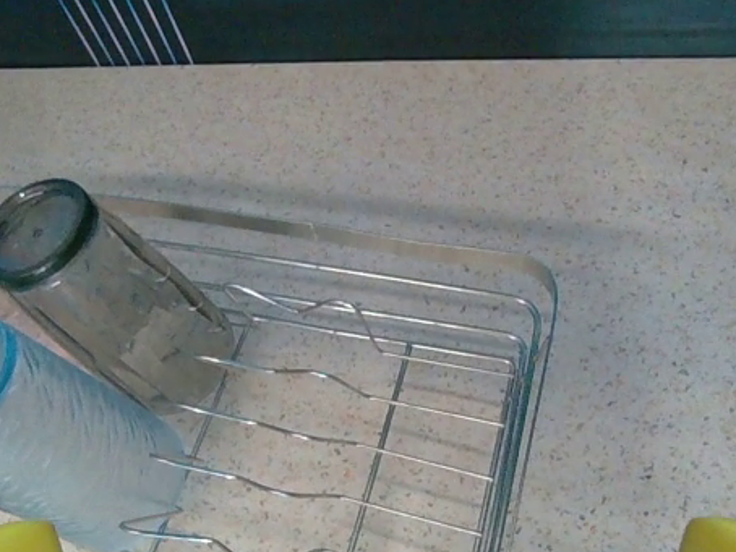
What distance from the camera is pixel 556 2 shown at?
1.647ft

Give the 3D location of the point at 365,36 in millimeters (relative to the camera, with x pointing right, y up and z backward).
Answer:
(-2, 208, -565)

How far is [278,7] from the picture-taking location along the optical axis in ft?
1.841

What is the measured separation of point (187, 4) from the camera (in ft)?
1.900

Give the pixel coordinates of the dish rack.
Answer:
[389, 242]

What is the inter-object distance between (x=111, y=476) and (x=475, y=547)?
18.8 cm

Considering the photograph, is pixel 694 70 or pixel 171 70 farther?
pixel 171 70

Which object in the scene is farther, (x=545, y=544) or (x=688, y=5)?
(x=688, y=5)

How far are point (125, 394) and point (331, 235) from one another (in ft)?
0.623

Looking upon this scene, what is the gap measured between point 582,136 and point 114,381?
1.221 feet

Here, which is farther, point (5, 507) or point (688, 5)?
point (688, 5)

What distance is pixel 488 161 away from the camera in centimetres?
49.2

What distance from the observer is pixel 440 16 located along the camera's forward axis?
53.5 cm

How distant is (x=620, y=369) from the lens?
14.92 inches

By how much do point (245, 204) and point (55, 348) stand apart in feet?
0.719

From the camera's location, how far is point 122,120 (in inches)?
23.78

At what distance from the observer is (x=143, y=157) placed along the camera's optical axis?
1.866ft

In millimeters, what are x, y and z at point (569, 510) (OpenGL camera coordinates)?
(110, -128, -339)
